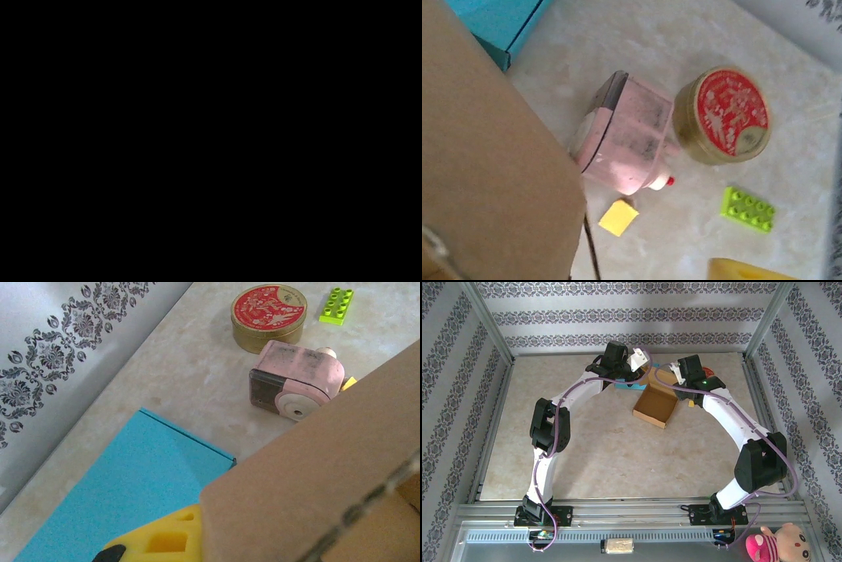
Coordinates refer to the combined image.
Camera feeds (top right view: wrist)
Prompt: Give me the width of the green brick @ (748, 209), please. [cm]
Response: The physical width of the green brick @ (748, 209) comes out to 3.2 centimetres.

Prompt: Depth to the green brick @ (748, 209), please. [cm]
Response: From the viewpoint of this photo, the green brick @ (748, 209) is 33.6 centimetres away.

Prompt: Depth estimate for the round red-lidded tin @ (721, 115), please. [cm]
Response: The camera sees the round red-lidded tin @ (721, 115) at a depth of 30.6 centimetres.

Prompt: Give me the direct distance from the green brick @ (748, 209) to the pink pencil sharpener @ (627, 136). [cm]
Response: From the green brick @ (748, 209) to the pink pencil sharpener @ (627, 136) it is 17.5 centimetres.

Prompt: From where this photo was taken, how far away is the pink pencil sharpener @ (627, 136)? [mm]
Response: Along the camera's viewing axis, the pink pencil sharpener @ (627, 136) is 244 millimetres out.

